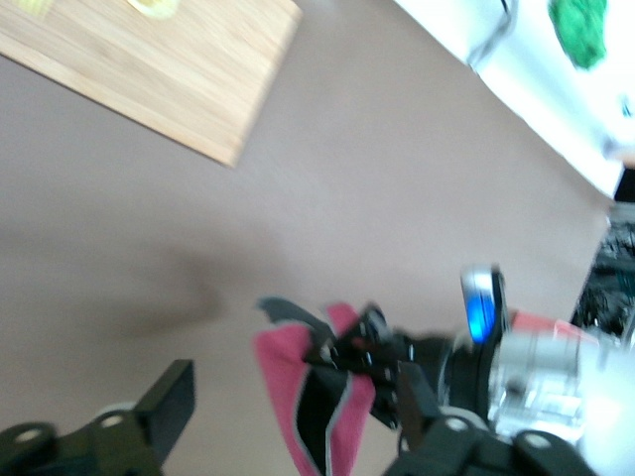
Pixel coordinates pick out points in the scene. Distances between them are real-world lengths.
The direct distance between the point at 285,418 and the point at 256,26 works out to 47.0 cm.
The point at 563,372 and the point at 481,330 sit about 5.4 cm from each other.
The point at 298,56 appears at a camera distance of 54.0 cm.
